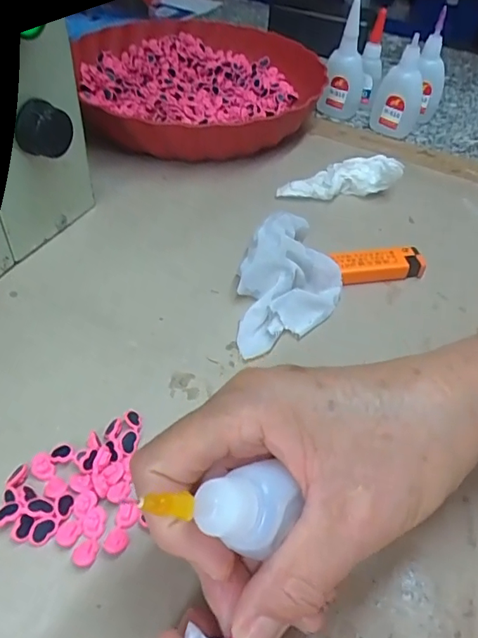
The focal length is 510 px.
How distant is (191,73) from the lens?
54.4 cm

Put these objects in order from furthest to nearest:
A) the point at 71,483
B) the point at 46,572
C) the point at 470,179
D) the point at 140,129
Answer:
the point at 470,179 > the point at 140,129 > the point at 71,483 > the point at 46,572

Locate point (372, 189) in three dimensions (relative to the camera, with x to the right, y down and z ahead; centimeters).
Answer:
(10.7, -10.4, 40.6)

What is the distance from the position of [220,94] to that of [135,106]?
8.9 cm

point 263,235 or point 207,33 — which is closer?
point 263,235

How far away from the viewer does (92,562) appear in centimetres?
20.7

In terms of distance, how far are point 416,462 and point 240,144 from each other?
32.5 cm

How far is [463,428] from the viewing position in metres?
0.163

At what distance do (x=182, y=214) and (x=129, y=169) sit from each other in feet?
0.250

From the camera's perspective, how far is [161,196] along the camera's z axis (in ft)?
1.319

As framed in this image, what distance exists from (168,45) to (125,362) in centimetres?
42.1

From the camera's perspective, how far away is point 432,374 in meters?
0.173

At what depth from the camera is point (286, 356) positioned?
0.296 m

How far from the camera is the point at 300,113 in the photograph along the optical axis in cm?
43.4

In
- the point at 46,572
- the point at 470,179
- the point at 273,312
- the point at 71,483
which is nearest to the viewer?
the point at 46,572

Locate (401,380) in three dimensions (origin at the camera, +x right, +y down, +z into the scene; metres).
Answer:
(0.055, 0.021, 0.170)

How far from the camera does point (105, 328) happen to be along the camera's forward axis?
0.307 meters

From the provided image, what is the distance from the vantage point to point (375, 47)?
0.521 meters

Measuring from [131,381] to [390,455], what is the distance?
15.8 cm

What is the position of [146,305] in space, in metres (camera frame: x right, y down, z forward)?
(-0.060, -0.008, 0.324)

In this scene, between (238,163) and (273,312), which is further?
(238,163)

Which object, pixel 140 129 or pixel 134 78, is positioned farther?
pixel 134 78

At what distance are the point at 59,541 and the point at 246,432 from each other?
10.8 centimetres
